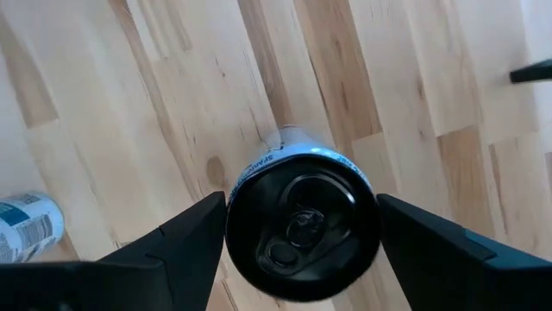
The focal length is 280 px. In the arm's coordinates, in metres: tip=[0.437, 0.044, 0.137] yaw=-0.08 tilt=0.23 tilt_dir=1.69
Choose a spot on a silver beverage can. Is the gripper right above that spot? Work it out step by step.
Silver beverage can: at (302, 219)
Spot straight below the gripper: (308, 203)
Gap right in the image ≈ -0.003 m
Gap up in the image ≈ -0.001 m
Image right, in the arm's axes = (cos(yaw), sin(yaw)) = (cos(-0.08), sin(-0.08)) = (0.997, -0.080)
Image up, in the arm's axes = (-sin(yaw), cos(yaw)) = (0.080, 0.997)
Move = gap right × image right + gap up × image up = -0.003 × (0.997, -0.080) + (-0.001) × (0.080, 0.997) = (-0.003, -0.001) m
New position = tip + move = (0.437, 0.044) + (-0.003, -0.001) = (0.434, 0.043) m
Length of the move = √((-0.003)² + (-0.001)²) = 0.003 m
Lined up (within 0.02 m)? 0.003 < 0.02, so yes
